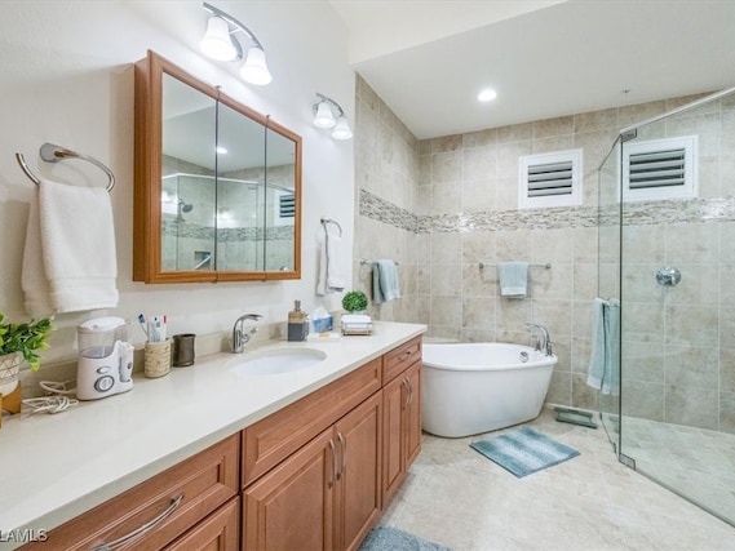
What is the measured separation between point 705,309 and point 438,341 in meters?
1.92

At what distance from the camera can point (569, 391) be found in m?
2.91

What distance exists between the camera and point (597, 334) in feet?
8.28

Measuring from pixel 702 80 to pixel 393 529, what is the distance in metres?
3.56

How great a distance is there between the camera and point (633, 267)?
2393 mm

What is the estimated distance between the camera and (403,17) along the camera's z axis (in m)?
2.10

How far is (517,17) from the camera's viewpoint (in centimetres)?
182

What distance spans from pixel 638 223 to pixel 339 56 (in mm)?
2427

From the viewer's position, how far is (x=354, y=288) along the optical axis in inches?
92.3

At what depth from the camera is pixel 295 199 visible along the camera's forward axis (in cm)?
175

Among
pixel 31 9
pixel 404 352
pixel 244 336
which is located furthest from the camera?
pixel 404 352

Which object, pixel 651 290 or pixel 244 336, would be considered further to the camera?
pixel 651 290

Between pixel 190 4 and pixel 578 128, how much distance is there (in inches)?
118

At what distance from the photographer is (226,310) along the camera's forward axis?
56.4 inches

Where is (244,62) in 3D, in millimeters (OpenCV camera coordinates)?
(-508, -884, 1406)

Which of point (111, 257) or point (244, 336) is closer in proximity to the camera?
point (111, 257)

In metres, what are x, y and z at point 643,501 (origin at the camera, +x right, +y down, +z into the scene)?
(1.47, 1.20, 1.77)

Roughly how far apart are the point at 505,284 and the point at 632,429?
136 centimetres

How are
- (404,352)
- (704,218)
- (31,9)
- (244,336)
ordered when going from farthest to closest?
(704,218) → (404,352) → (244,336) → (31,9)

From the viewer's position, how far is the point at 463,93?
8.62ft

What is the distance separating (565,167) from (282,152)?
2535 mm

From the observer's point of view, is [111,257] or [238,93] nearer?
[111,257]

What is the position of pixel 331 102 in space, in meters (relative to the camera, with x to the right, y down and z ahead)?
(-0.21, -0.99, 1.93)
